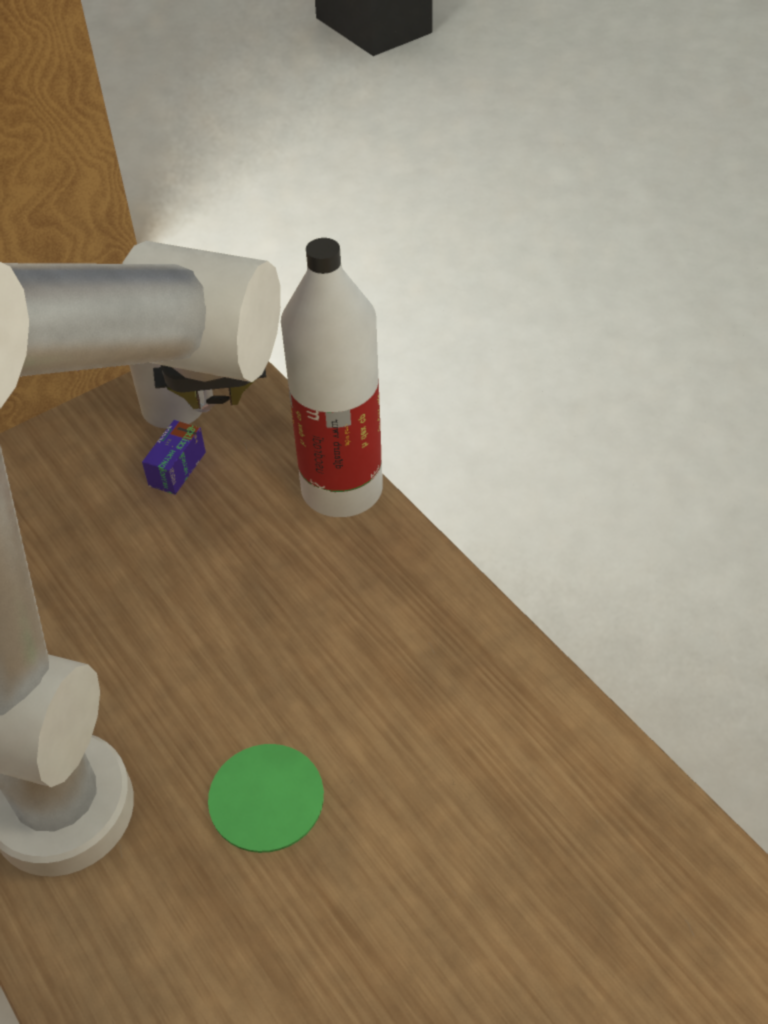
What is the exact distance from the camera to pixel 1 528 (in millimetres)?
724

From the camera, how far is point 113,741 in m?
1.030

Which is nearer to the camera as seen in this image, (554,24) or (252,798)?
(252,798)

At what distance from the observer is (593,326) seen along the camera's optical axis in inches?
91.89

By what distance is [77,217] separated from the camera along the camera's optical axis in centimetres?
150.4

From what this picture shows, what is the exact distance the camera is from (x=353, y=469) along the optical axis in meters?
1.141

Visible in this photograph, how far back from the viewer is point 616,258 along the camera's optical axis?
2.476 m

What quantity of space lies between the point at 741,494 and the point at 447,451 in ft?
1.752

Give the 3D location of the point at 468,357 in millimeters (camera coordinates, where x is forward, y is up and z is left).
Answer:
(2283, 310, -170)

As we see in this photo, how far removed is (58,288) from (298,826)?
1.642 feet

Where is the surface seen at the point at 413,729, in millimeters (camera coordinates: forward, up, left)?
(1030, -197, -27)

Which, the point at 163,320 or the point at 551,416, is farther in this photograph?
the point at 551,416

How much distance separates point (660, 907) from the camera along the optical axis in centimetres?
92.0

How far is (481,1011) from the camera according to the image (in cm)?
87.2

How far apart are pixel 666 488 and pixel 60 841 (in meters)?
1.392

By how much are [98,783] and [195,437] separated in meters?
0.406

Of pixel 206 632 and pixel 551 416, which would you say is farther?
pixel 551 416

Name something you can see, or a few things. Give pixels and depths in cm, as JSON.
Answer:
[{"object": "coaster", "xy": [266, 798], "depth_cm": 98.6}]
